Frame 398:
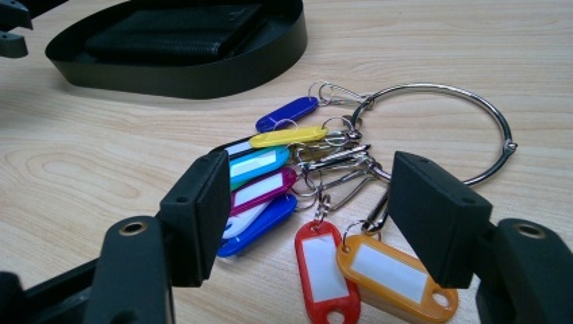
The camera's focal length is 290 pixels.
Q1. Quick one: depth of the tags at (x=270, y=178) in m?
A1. 0.16 m

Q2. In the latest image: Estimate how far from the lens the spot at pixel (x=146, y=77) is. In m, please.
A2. 0.24 m

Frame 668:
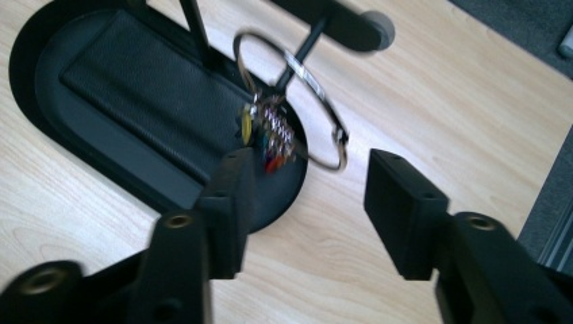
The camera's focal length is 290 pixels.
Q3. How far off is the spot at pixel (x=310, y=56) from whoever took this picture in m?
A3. 0.32 m

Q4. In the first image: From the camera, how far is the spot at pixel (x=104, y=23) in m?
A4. 0.38 m

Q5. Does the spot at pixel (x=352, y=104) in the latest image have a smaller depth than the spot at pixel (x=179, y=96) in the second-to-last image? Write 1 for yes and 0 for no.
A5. 0

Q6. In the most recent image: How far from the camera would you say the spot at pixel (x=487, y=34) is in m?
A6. 0.34 m

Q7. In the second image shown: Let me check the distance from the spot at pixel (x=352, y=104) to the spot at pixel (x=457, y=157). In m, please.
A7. 0.13 m

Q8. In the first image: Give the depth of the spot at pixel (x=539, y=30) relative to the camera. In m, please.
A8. 0.22 m

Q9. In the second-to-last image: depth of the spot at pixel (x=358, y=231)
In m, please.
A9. 0.14 m

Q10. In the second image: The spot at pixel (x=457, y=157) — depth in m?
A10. 0.32 m

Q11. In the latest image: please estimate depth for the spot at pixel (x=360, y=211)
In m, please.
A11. 0.30 m

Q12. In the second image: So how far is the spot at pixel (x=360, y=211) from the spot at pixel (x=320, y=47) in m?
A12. 0.18 m

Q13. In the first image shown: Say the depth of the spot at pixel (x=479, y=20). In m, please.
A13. 0.24 m

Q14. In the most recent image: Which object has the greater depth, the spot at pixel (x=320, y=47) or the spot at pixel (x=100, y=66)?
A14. The spot at pixel (x=320, y=47)

